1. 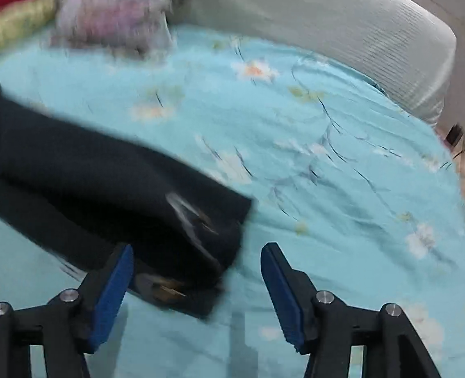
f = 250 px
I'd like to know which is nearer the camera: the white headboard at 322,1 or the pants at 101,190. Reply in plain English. The pants is nearer.
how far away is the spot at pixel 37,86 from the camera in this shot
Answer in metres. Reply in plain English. 0.357 metres from the camera.
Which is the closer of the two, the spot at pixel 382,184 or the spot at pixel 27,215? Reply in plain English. Closer: the spot at pixel 27,215
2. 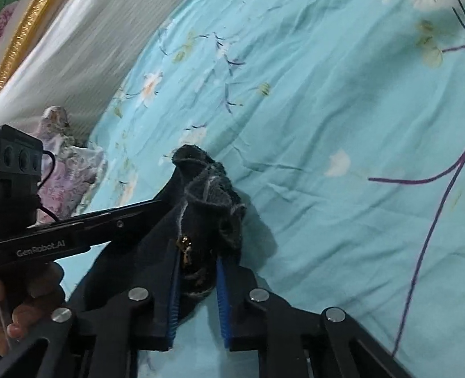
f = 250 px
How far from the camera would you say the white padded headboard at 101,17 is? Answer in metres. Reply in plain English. I'd say 0.457 metres.
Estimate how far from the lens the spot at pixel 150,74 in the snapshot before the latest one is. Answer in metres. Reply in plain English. 0.427 metres from the camera.
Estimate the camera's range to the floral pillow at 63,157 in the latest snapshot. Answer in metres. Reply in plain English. That's 0.516 metres.
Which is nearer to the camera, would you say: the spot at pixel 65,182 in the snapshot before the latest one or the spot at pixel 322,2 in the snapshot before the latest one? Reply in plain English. The spot at pixel 65,182 in the snapshot before the latest one is closer.
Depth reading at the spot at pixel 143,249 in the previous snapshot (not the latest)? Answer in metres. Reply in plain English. I'd estimate 0.164 metres.
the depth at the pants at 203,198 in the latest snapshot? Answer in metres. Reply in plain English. It's 0.120 metres away.
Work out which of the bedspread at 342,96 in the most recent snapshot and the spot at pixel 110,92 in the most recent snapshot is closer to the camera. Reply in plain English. The bedspread at 342,96 in the most recent snapshot is nearer.
